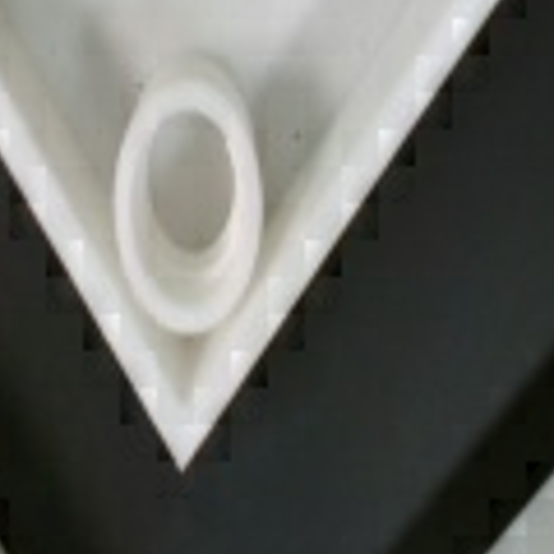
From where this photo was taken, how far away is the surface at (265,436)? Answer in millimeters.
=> 197
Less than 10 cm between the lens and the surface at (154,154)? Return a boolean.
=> False
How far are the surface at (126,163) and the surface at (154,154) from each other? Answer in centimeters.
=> 3
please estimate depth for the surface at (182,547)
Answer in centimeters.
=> 20
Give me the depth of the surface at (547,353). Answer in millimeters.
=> 201
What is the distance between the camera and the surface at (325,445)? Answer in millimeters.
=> 199
